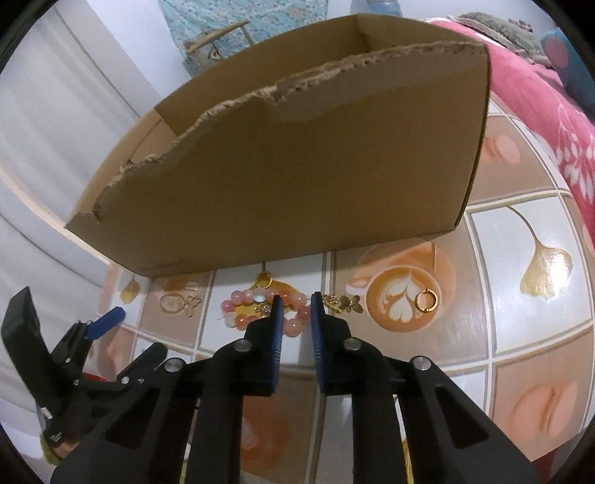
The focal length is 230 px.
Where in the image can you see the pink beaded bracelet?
(266, 311)

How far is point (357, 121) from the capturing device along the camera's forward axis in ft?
0.231

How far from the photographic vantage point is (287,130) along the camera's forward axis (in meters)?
0.077

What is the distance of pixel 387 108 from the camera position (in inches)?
2.49

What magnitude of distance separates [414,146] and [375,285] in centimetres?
8.1

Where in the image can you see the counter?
(520, 335)

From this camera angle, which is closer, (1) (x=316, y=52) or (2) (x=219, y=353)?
(2) (x=219, y=353)

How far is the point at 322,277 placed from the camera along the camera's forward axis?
14.2 cm

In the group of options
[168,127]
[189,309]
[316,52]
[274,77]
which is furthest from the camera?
[168,127]

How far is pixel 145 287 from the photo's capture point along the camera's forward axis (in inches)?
8.24

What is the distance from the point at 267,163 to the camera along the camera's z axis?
9.1 centimetres

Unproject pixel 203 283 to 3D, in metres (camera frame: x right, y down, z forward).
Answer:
(-0.076, 0.031, 0.178)

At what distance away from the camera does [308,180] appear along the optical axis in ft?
0.320

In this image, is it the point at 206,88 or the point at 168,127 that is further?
the point at 168,127

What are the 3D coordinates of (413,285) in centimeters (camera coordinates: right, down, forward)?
(6.8, 2.3, 11.8)

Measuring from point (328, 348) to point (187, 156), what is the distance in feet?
0.320

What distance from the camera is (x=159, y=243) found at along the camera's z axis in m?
0.147

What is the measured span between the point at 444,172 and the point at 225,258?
0.486 feet

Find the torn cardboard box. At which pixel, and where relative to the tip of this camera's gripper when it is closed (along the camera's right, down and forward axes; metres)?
[297, 168], offset (0.000, -0.069, -0.037)

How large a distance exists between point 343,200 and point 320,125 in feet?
0.137
